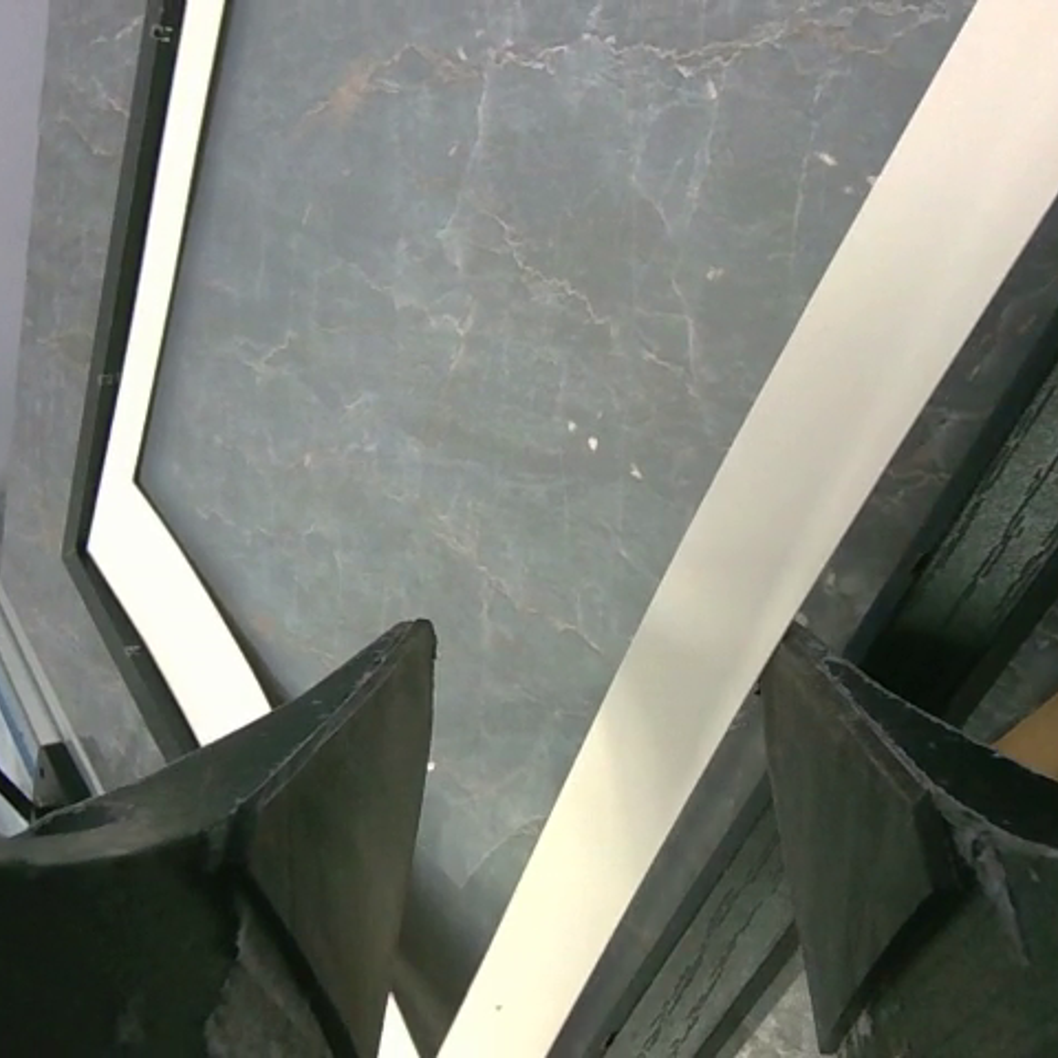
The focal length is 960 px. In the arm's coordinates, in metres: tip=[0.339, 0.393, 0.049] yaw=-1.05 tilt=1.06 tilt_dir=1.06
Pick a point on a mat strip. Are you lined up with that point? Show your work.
Mat strip: at (823, 486)
Where the gripper would land if lowered vertically: (702, 622)
Error right in the picture ≈ 0.024 m
Error up in the picture ≈ 0.024 m
Picture right, in the arm's axes = (cos(yaw), sin(yaw)) = (cos(-1.05), sin(-1.05)) = (0.498, -0.867)
Picture up, in the arm's axes = (-sin(yaw), cos(yaw)) = (0.867, 0.498)
Move = error right * picture right + error up * picture up = 0.024 * (0.498, -0.867) + 0.024 * (0.867, 0.498) = (0.033, -0.009) m
Target = tip + move = (0.339, 0.393) + (0.033, -0.009) = (0.372, 0.384) m
Distance to move = sqrt(0.033^2 + (-0.009)^2) = 0.034 m
Lined up (within 0.02 m)? 0.034 >= 0.02, so no
